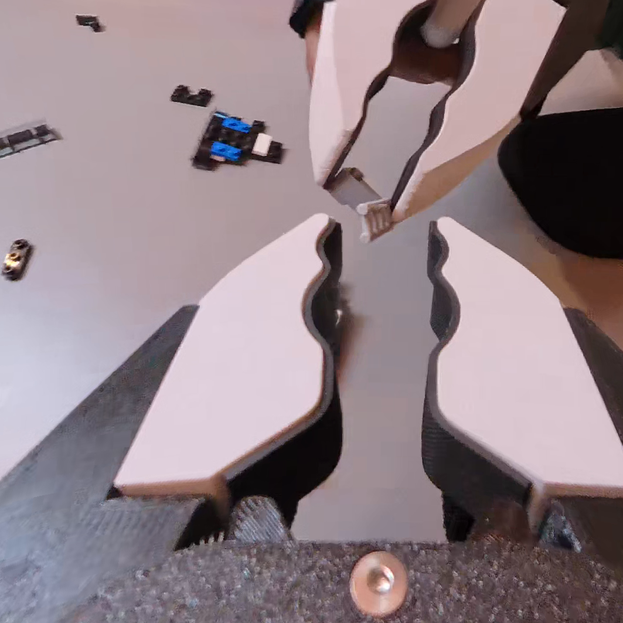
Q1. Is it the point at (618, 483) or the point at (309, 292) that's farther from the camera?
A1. the point at (309, 292)

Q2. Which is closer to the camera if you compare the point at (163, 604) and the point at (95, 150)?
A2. the point at (163, 604)

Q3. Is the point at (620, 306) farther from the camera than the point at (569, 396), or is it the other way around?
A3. the point at (620, 306)

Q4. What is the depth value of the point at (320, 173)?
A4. approximately 15.0 centimetres

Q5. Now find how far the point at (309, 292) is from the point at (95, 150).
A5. approximately 27.0 centimetres

